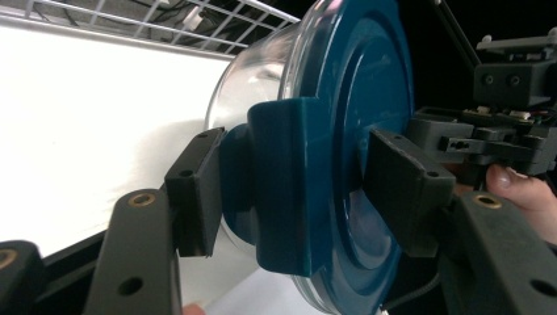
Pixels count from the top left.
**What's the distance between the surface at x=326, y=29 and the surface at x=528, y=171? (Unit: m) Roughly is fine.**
0.16

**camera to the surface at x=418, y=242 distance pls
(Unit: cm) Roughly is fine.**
8

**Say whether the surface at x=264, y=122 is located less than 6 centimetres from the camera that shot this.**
No

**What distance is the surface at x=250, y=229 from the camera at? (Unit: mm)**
101

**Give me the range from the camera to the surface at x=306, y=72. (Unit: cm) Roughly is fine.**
9

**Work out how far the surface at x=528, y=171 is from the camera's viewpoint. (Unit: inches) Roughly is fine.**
7

